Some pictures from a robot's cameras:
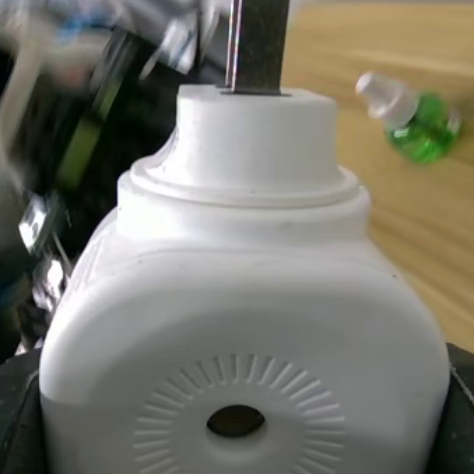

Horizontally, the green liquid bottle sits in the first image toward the right.
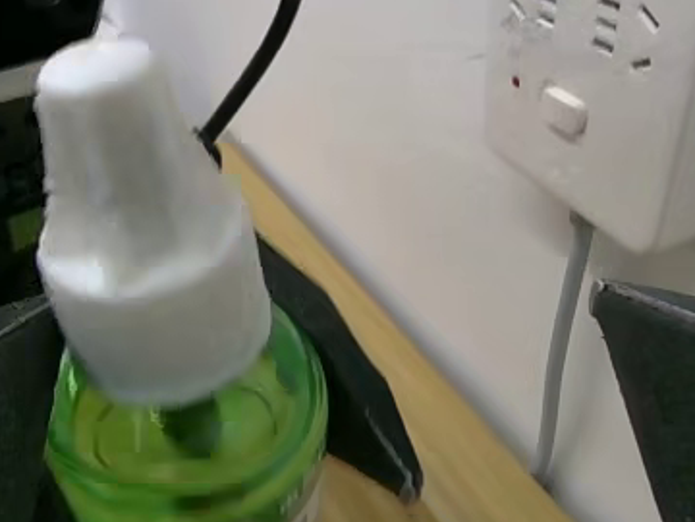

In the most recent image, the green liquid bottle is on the left.
